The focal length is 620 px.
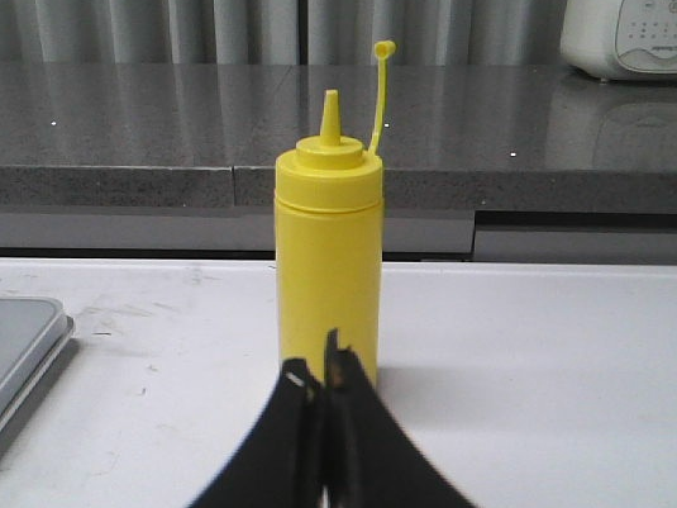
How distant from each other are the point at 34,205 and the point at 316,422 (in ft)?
1.86

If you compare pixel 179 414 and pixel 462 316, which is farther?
pixel 462 316

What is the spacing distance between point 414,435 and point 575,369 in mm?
140

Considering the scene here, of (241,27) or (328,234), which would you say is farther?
(241,27)

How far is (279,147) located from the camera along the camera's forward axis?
0.63m

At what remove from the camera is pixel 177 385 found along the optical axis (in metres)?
0.42

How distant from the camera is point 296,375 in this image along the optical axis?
4.17 inches

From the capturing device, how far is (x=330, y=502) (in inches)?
3.90

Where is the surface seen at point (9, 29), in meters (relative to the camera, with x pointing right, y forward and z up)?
(-0.620, 1.144, 0.422)

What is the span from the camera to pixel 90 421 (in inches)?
15.31

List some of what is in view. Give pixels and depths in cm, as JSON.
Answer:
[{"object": "white appliance", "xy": [645, 13], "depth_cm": 86.9}, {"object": "bottle", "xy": [329, 248], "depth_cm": 33.3}]

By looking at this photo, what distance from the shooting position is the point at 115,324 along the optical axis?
0.49m

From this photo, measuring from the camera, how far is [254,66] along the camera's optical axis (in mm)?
1110

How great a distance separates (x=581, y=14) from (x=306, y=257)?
79.7 centimetres

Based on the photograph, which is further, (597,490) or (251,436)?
(597,490)

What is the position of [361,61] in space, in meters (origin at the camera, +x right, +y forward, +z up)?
(0.042, 1.152, 0.358)

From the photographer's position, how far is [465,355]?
465 mm

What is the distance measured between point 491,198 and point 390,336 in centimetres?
16.9
